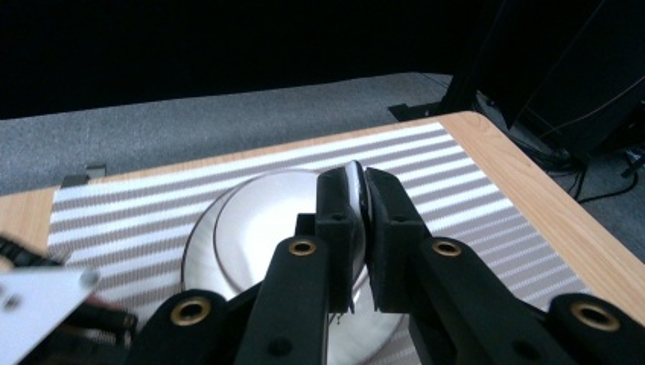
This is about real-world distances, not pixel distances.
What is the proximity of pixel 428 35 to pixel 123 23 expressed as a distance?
1090 mm

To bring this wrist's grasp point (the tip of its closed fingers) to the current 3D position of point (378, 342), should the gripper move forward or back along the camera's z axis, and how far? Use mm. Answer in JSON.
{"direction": "forward", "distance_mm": 117}

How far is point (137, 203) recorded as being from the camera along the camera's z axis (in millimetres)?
320

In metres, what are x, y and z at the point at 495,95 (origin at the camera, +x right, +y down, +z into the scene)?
(0.740, -0.372, 1.406)

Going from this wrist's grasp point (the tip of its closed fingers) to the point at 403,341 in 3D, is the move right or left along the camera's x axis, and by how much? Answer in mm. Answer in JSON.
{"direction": "right", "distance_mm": 55}

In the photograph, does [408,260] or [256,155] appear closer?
[408,260]

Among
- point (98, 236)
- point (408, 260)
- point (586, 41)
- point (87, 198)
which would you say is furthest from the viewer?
point (586, 41)

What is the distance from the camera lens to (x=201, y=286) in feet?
0.82

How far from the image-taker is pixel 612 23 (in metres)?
1.00

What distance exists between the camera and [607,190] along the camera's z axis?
132.1 cm

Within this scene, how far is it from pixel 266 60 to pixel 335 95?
416mm

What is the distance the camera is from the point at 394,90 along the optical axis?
5.215ft

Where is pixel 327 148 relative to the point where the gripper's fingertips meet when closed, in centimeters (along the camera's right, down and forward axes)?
(-0.2, -4.7, 28.5)

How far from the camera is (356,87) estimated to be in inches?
61.80

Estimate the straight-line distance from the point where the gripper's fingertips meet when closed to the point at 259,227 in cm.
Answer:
16.5

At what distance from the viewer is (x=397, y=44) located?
4.350 feet

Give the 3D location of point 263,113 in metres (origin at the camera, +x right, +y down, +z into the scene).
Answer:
(-0.240, -0.284, 1.369)

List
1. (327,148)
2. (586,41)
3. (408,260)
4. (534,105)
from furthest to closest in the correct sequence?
(534,105) > (586,41) > (327,148) > (408,260)

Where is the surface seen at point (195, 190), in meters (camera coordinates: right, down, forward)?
(-0.129, 0.009, 0.336)

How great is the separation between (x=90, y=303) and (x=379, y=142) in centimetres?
33.0

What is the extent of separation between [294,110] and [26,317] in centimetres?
133.4

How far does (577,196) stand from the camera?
1.27 metres

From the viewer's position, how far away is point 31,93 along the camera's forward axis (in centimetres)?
102.9

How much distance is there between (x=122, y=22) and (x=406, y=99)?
1133 mm

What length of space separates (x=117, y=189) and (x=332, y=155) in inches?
8.96

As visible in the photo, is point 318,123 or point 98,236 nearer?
point 98,236

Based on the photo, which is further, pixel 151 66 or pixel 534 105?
pixel 534 105
